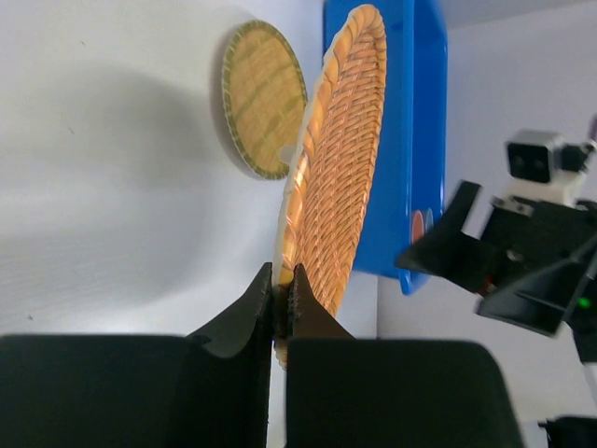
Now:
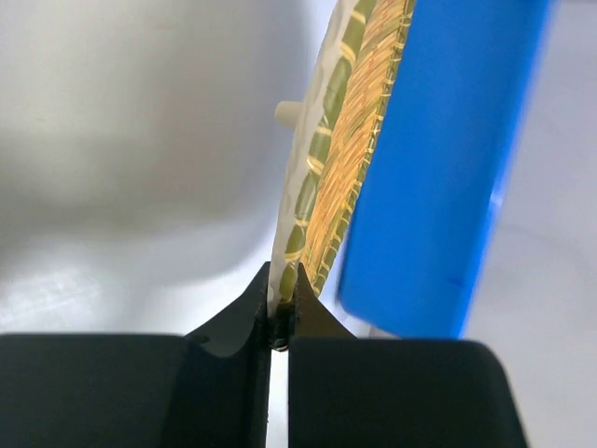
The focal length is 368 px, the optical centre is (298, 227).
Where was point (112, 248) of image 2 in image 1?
[170, 163]
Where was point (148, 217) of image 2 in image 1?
[184, 153]
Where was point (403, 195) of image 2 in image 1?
hidden
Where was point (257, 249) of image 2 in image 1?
[248, 191]
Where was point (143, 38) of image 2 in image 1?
[176, 73]
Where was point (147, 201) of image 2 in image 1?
[183, 145]
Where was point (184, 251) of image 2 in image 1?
[203, 176]
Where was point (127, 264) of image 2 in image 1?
[176, 173]
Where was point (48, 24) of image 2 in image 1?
[144, 70]
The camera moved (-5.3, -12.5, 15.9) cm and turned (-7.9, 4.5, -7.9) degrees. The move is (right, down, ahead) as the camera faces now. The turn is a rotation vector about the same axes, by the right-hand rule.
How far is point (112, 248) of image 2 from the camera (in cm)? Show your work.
In image 1: (170, 163)
Lens distortion: small
Corrected for the turn = (170, 163) rotated by (7.9, -4.5, 7.9) degrees = (145, 86)
Shift in y = 86 − 248 = -162 px
Pixels from centre = 86 − 227 = -141 px
Depth = (focal length × move down − pixels from centre × move ahead) ÷ shift = (368 × (-12.5) − (-141) × 15.9) ÷ (-162) = (-4600 − (-2241.9)) ÷ (-162) = -2358.1 ÷ (-162) = 14.6 cm
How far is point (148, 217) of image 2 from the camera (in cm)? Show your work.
In image 1: (184, 153)
Lens distortion: small
Corrected for the turn = (184, 153) rotated by (7.9, -4.5, 7.9) degrees = (162, 77)
Shift in y = 77 − 217 = -140 px
Pixels from centre = 77 − 227 = -150 px
Depth = (focal length × move down − pixels from centre × move ahead) ÷ shift = (368 × (-12.5) − (-150) × 15.9) ÷ (-140) = (-4600 − (-2385)) ÷ (-140) = -2215 ÷ (-140) = 15.8 cm
